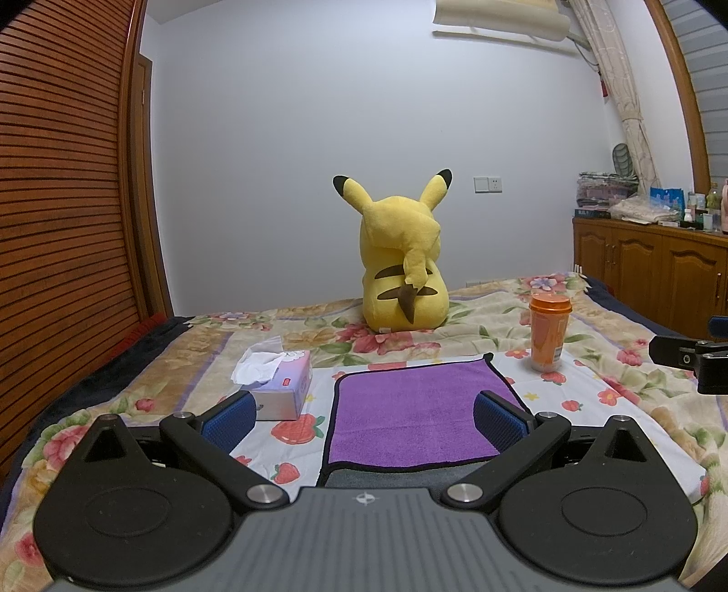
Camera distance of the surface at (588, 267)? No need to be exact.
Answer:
Approximately 6 feet
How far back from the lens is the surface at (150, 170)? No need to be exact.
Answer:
Approximately 5 feet
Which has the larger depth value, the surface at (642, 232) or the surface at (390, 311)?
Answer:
The surface at (642, 232)
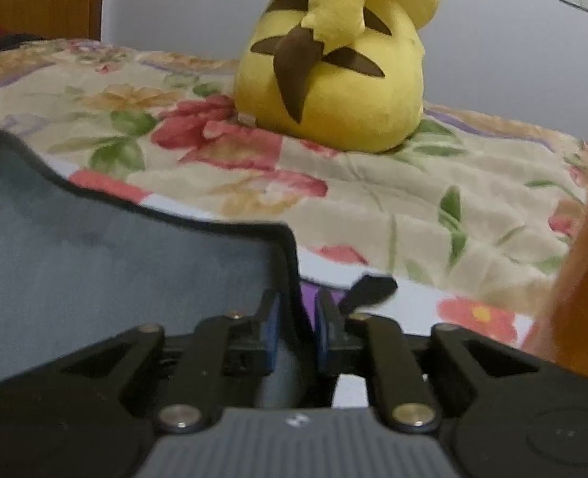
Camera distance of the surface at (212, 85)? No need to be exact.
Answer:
Approximately 2 feet
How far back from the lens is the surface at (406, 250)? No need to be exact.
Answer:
Approximately 1 foot
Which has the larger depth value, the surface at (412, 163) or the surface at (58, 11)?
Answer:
The surface at (58, 11)
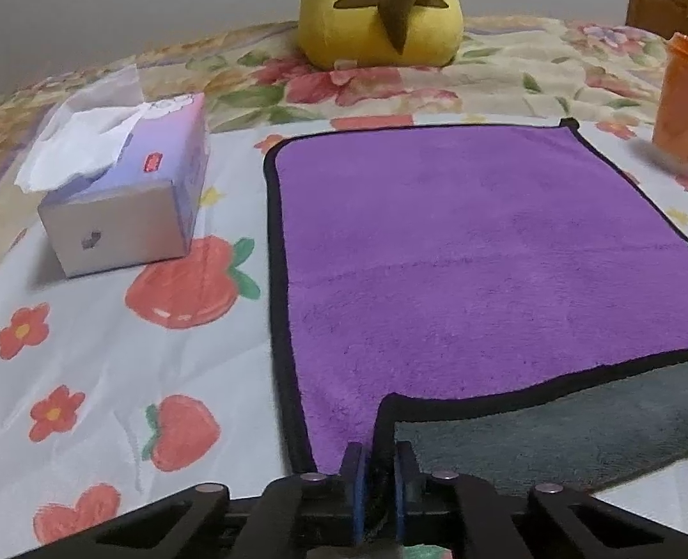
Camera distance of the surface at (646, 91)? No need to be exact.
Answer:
Approximately 2 feet
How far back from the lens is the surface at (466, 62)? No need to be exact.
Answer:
Approximately 2 feet
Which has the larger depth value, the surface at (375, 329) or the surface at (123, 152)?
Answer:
The surface at (123, 152)
